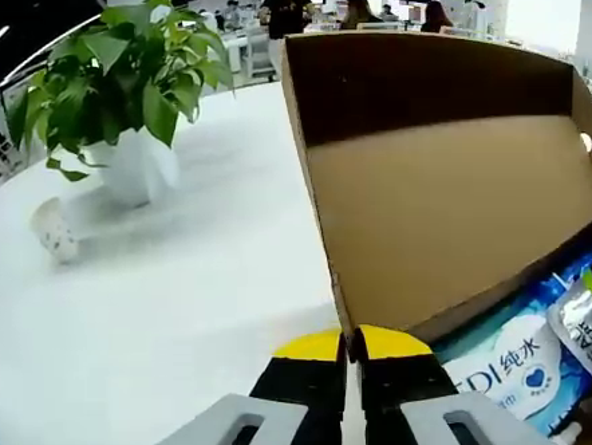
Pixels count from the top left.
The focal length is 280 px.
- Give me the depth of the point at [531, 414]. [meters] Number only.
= 0.105
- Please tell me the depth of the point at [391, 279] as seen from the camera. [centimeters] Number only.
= 15.1
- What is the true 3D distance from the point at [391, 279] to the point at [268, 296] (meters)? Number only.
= 0.146
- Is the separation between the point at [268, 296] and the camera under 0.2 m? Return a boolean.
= False
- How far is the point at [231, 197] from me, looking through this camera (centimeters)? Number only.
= 39.6
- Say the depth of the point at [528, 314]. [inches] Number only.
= 5.9
